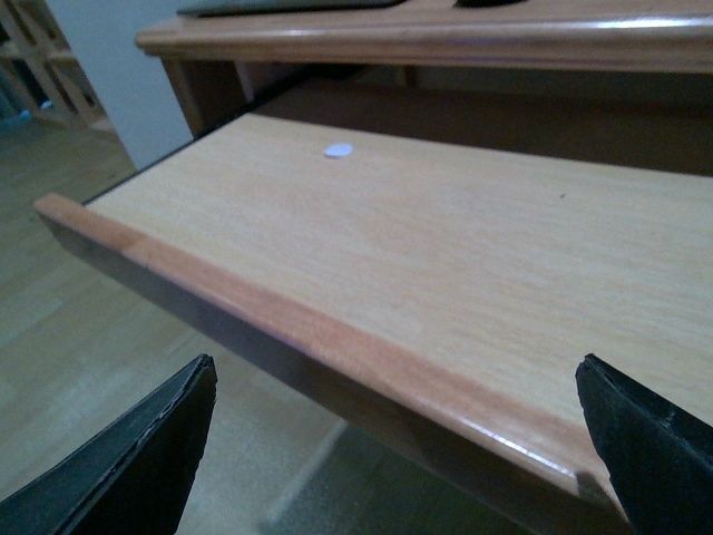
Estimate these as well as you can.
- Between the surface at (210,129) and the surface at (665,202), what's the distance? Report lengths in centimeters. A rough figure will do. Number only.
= 42
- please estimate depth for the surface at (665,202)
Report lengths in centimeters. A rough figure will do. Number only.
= 24
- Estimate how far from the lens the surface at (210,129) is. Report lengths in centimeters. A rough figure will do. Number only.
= 47
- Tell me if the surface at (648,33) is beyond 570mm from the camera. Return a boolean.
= false
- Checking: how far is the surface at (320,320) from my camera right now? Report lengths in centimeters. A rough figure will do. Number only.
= 19
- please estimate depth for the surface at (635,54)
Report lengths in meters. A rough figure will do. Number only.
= 0.25
